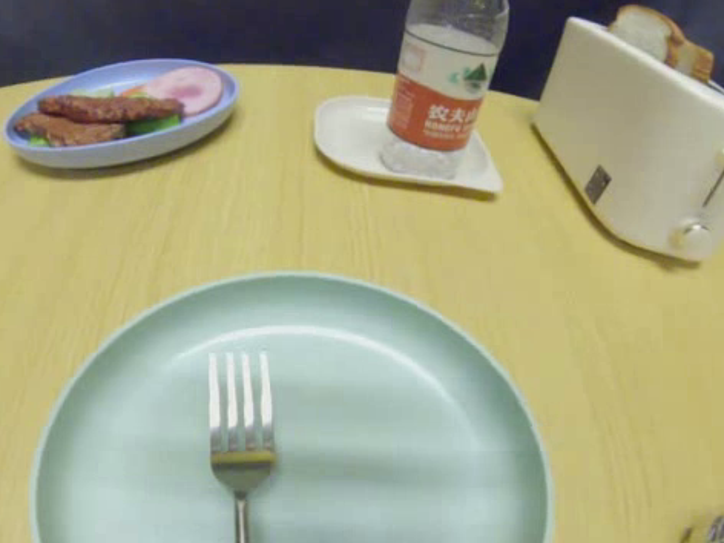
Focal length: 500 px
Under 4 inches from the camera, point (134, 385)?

no

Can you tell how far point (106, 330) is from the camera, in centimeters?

around 22.6 centimeters

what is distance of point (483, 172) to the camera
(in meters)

around 0.386 meters

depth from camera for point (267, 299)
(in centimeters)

around 23.2 centimeters

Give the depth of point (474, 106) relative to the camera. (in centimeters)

around 32.4 centimeters

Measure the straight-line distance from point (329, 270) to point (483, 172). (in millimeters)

around 182 millimeters

